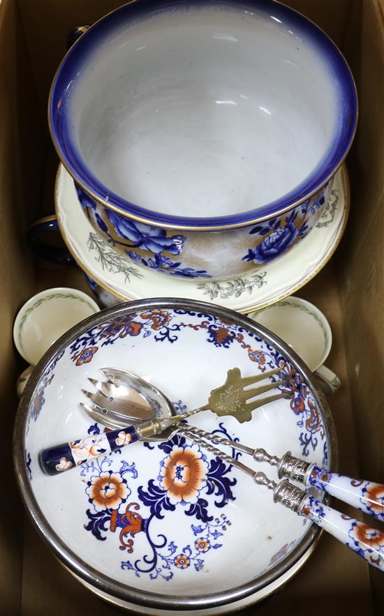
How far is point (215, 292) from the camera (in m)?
0.483
